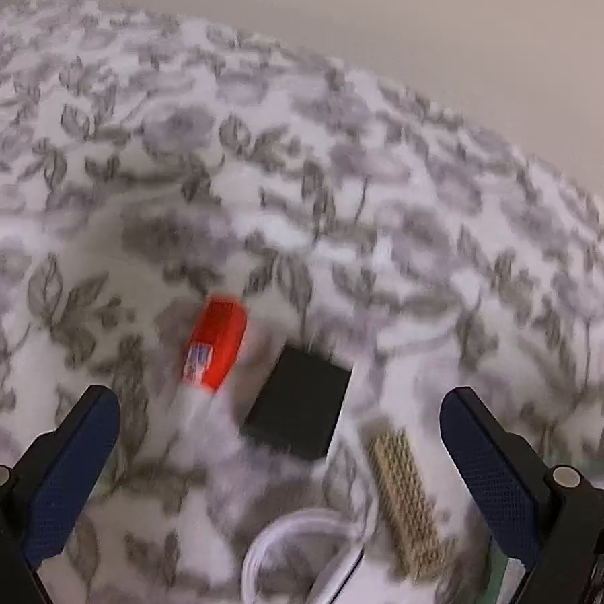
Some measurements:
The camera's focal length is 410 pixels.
Operator: Should someone behind the camera, looking the same way, grab the gold studded bar near [404, 498] with their right or left hand if they want to reach across their body?
Robot: Left.
Operator: Would shoving the gold studded bar near [404, 498] leftward bring it closer to the middle of the picture?
Robot: Yes.
